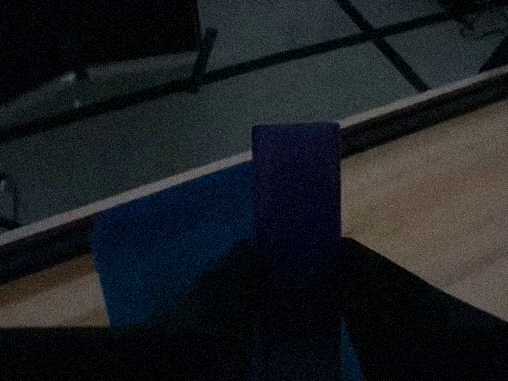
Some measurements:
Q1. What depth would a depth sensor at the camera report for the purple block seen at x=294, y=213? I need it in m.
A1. 0.095 meters.

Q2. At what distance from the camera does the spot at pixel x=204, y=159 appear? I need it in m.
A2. 1.340 meters.

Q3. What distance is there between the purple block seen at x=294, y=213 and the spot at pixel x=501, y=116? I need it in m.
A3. 0.351 meters.

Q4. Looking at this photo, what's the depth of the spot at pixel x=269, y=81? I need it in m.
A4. 1.566 meters.

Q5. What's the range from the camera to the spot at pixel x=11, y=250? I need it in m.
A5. 0.240 meters.

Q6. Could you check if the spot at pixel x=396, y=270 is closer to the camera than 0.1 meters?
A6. Yes.

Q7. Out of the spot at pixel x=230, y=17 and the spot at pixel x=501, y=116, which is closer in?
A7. The spot at pixel x=501, y=116.

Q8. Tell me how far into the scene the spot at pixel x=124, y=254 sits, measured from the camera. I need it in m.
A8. 0.216 meters.

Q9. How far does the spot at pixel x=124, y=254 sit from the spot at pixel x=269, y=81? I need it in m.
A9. 1.460 meters.

